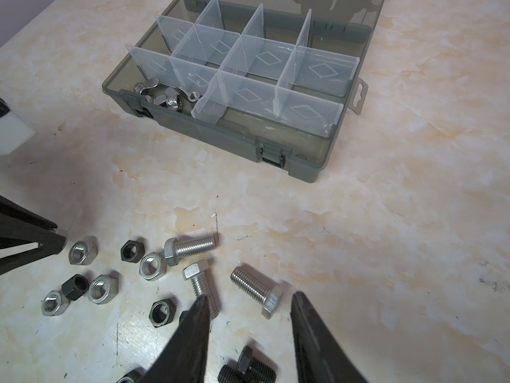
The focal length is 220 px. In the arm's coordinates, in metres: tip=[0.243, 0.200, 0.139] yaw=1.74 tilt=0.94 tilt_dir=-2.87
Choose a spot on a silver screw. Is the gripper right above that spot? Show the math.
Silver screw: pixel (255, 291)
Going straight down, the gripper lands at: (264, 300)
Offset right in the picture ≈ -0.009 m
Offset up in the picture ≈ 0.007 m
Picture right, in the arm's axes = (cos(yaw), sin(yaw)) = (cos(1.74), sin(1.74)) = (-0.168, 0.986)
Picture up, in the arm's axes = (-sin(yaw), cos(yaw)) = (-0.986, -0.168)
Move = offset right × picture right + offset up × picture up = -0.009 × (-0.168, 0.986) + 0.007 × (-0.986, -0.168) = (-0.005, -0.010) m
New position = tip + move = (0.243, 0.200) + (-0.005, -0.010) = (0.238, 0.190) m
Length of the move = √((-0.005)² + (-0.010)²) = 0.011 m
Lined up (within 0.02 m)? 0.011 < 0.02, so yes
